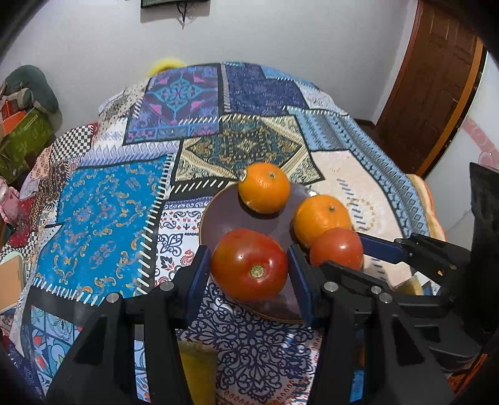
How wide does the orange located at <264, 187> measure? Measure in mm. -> 60 mm.
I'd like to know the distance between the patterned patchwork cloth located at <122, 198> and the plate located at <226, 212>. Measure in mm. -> 155 mm.
